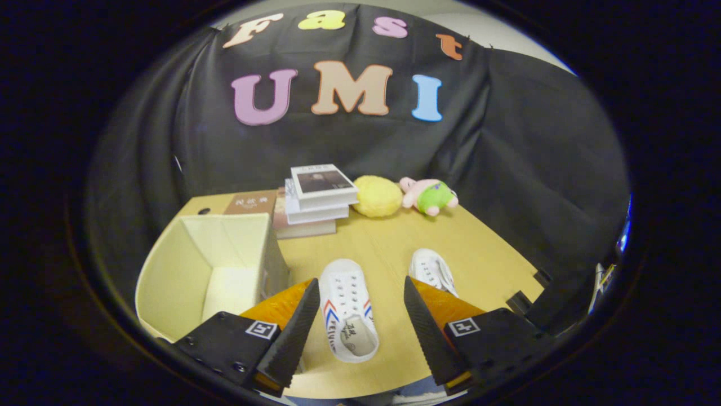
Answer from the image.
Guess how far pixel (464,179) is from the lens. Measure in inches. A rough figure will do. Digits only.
46
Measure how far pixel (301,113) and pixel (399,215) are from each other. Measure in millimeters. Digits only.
694
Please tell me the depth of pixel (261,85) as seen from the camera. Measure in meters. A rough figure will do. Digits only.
0.57
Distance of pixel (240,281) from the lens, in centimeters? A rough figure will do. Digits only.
30
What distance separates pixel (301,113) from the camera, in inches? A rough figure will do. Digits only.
29
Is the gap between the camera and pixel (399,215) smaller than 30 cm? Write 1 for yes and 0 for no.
0
